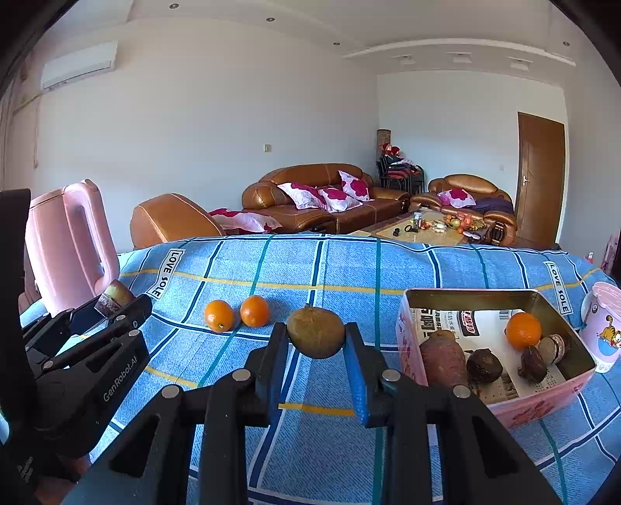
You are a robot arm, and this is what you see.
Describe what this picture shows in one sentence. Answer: Black robot grippers reach over a table with a blue striped cloth, holding a round brown item near two orange fruits and an open box, with leather sofas in the living room behind.
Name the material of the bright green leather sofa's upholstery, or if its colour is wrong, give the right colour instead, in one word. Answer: Brown
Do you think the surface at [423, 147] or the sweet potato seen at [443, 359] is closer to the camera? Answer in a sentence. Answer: In this photo, of the surface at [423, 147] and the sweet potato seen at [443, 359], the one closer to the camera is the sweet potato seen at [443, 359].
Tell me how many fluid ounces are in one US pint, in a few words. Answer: 16 fluid ounces
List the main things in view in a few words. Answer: Grippers, blue cloth, fruits, open box, pink jug, cup, sofas, cushions, door, air conditioner
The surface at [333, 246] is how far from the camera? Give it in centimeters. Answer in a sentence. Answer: The surface at [333, 246] is at a depth of 32.1 cm.
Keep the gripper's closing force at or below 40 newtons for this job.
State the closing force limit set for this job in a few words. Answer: 40 newtons
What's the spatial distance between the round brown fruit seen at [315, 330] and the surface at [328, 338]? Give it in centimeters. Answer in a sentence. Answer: As the crow flies, the round brown fruit seen at [315, 330] to the surface at [328, 338] is 0.7 cm.
